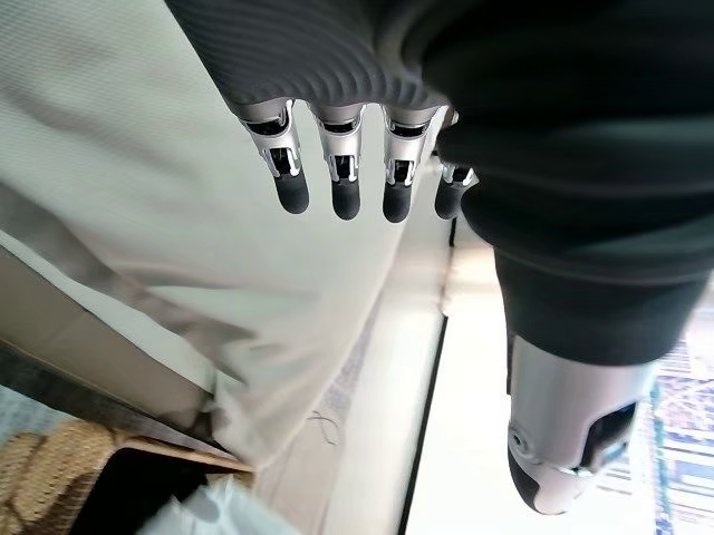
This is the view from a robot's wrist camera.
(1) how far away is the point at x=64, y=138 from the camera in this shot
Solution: ~8.9in.
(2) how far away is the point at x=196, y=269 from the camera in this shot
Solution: ~12.7in.
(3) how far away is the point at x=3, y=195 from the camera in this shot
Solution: ~10.6in.
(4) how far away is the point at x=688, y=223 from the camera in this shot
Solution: ~2.1in.
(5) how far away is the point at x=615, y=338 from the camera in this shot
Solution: ~2.5in.
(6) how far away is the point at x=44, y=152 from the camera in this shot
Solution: ~9.0in.
